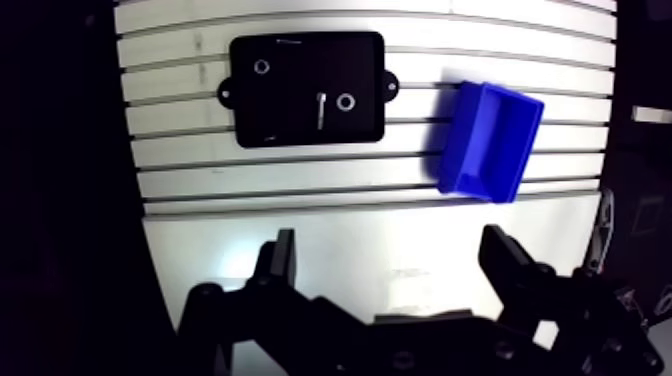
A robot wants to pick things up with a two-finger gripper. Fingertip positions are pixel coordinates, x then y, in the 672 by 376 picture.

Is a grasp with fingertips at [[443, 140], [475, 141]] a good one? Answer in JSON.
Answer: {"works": true}

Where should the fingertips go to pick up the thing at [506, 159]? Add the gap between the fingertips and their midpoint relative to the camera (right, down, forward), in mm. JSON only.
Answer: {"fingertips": [[444, 135], [481, 121]], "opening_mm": 58, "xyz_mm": [189, -85, 484]}

